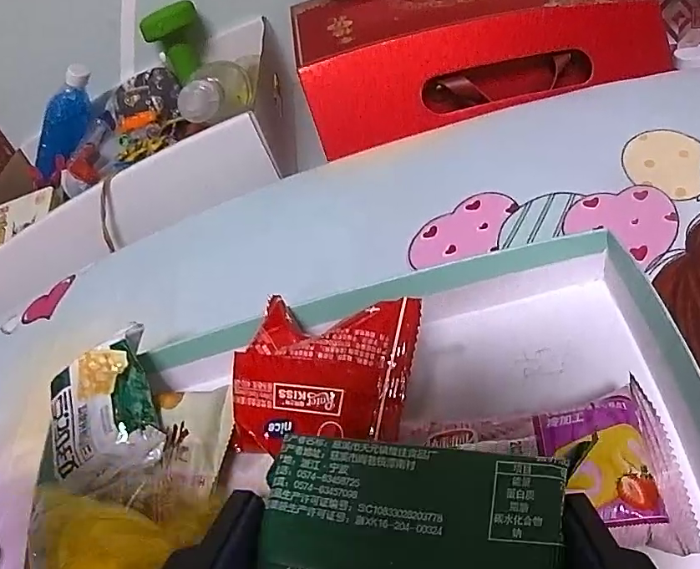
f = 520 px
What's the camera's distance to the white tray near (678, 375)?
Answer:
Its depth is about 159 mm.
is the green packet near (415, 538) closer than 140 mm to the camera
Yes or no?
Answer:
yes
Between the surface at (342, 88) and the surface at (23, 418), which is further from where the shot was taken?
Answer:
The surface at (342, 88) is further.
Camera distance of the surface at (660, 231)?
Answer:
Maybe 223 mm.
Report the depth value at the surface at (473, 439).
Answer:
It's 153 mm away.
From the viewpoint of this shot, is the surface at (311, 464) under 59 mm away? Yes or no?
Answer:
no
